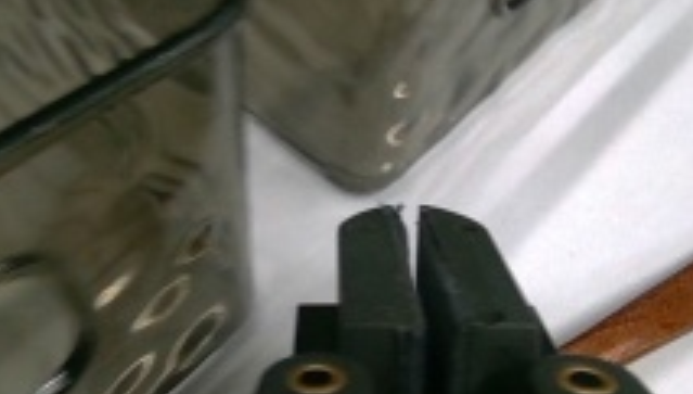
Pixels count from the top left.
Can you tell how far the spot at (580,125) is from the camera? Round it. about 18cm
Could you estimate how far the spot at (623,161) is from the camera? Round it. about 17cm
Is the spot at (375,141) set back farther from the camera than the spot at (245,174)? yes
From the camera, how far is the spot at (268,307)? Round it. about 15cm
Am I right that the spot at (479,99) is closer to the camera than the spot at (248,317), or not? no
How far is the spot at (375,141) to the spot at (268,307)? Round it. about 4cm
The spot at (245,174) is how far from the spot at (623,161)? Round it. about 10cm
